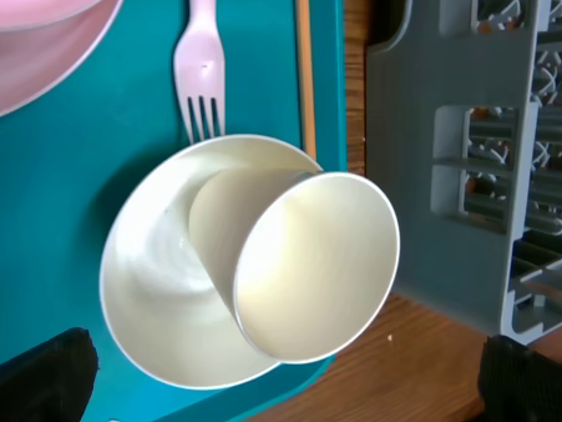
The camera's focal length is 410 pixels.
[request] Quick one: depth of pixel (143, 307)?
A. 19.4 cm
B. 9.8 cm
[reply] A
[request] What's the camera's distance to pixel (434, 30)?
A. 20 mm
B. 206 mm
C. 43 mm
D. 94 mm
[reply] B
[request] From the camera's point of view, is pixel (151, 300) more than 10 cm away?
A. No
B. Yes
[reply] B
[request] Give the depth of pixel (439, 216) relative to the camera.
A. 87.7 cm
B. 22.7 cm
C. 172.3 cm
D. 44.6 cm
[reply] B
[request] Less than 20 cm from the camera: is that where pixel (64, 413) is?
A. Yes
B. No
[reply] A
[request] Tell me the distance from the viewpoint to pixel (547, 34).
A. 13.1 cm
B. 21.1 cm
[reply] B
